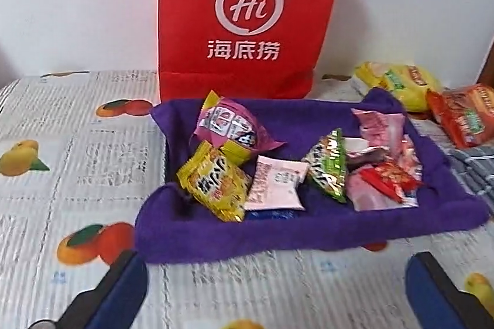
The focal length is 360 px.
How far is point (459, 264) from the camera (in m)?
0.343
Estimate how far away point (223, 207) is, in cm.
33.0
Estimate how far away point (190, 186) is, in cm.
34.0
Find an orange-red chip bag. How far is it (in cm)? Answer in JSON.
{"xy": [473, 114], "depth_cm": 52.6}
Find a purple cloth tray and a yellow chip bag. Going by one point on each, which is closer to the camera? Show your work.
Purple cloth tray: at (177, 230), depth ≈ 28.8 cm
Yellow chip bag: at (216, 183), depth ≈ 32.3 cm
Comparison: 28.8 < 32.3
Closer: purple cloth tray
